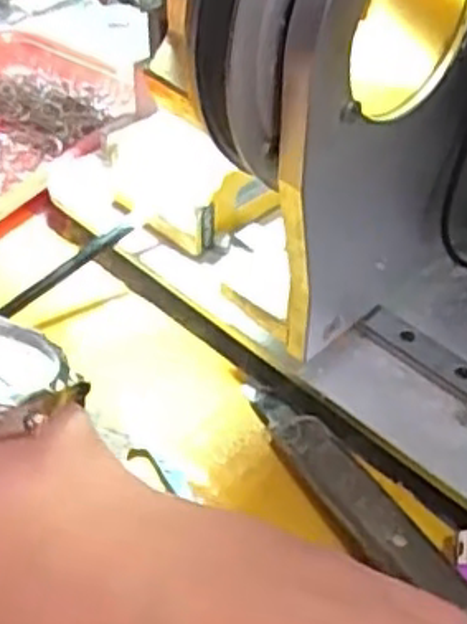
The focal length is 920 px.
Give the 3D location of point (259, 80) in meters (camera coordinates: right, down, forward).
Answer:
(0.007, -0.061, 0.241)

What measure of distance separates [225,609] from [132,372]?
0.575 feet

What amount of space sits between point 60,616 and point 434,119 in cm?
18.2

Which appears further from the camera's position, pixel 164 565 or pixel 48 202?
pixel 48 202

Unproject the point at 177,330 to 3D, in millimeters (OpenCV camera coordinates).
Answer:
(-22, 7, 370)

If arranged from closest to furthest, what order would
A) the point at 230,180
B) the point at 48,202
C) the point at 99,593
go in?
the point at 99,593 < the point at 230,180 < the point at 48,202

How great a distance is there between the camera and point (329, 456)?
31.0 centimetres

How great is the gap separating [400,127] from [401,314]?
86 mm

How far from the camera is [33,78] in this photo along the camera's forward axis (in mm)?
497

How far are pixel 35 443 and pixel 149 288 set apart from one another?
0.164 meters

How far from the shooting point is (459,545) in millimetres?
291

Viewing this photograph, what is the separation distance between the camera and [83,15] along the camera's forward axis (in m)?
0.574

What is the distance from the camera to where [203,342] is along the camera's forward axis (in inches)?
14.35

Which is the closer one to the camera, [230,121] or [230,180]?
[230,121]

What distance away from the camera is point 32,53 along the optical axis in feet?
1.671

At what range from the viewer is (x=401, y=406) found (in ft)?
1.055

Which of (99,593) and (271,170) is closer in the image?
(99,593)

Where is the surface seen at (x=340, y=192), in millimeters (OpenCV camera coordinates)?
(33, -37, 282)

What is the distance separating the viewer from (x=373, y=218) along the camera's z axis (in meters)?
0.305

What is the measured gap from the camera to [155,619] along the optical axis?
0.636ft

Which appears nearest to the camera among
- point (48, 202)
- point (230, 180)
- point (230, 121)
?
point (230, 121)

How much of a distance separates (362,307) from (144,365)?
0.089m
